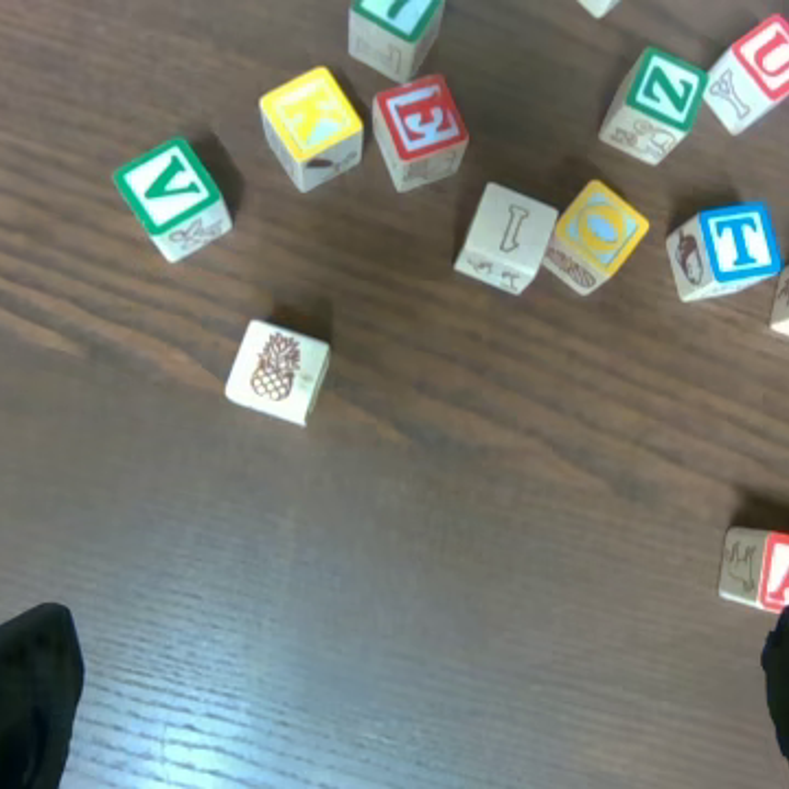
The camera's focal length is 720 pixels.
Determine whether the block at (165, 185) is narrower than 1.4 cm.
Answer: No
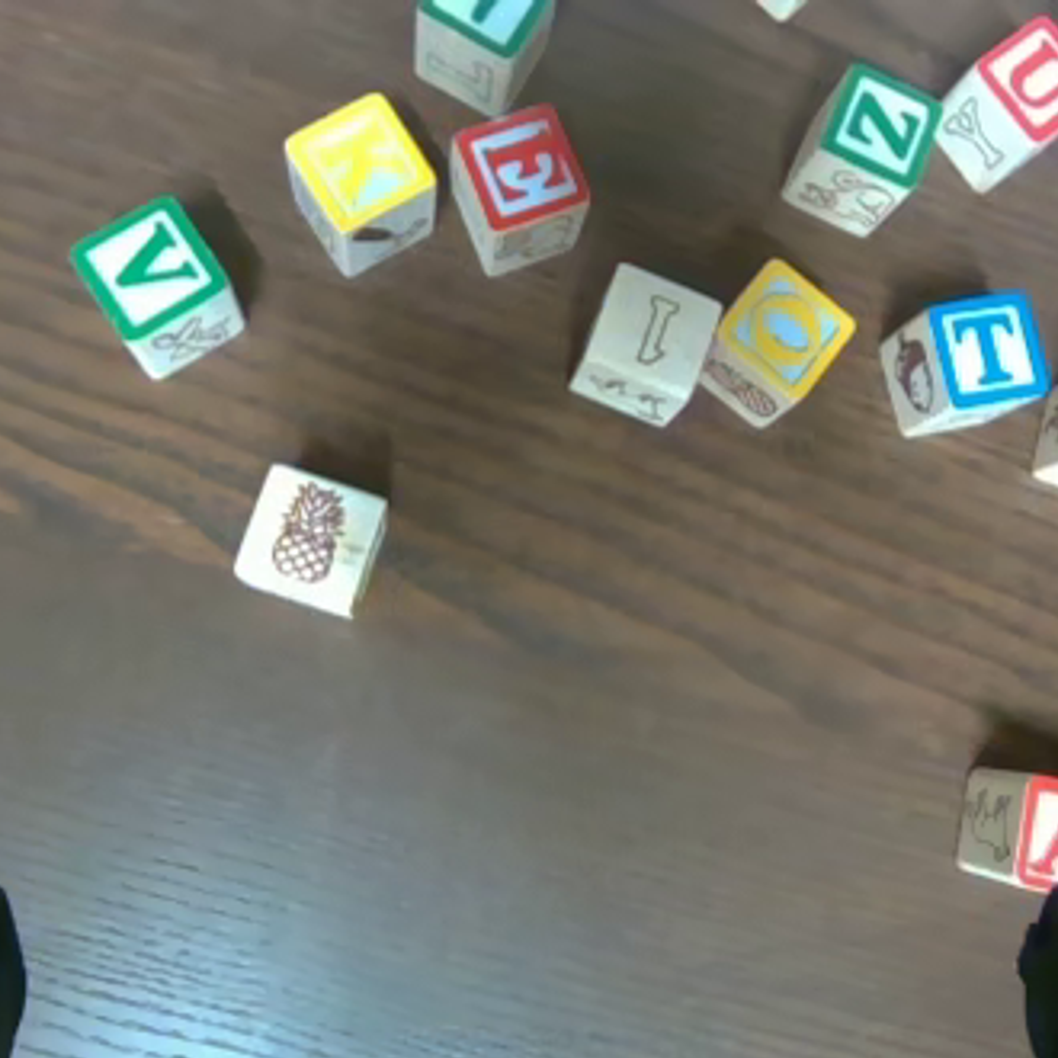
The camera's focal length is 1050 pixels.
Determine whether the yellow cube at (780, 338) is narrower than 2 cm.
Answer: No
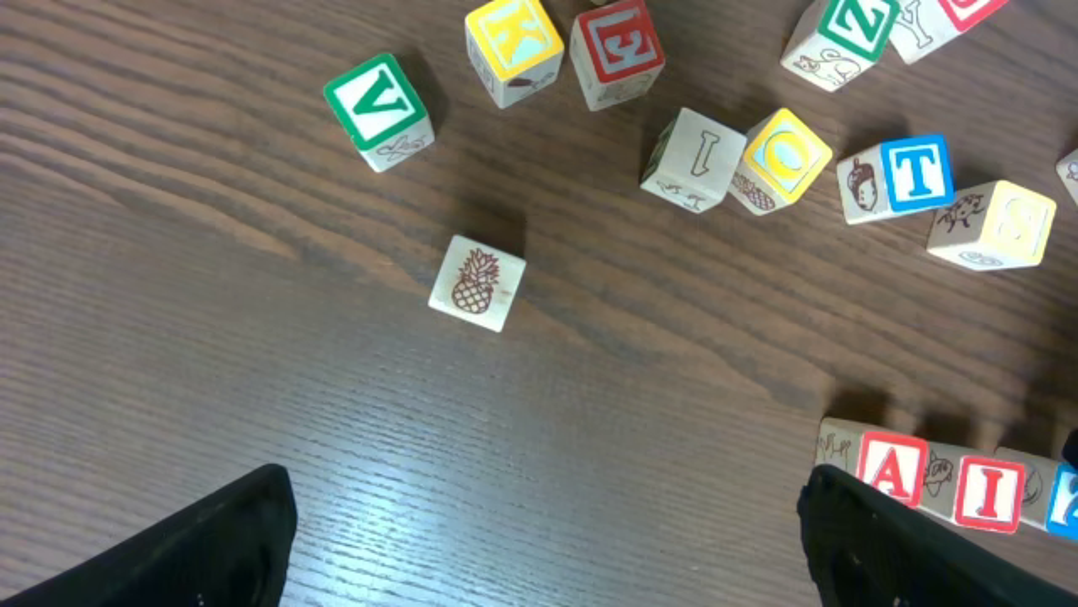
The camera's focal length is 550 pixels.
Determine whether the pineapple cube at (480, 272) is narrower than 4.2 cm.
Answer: Yes
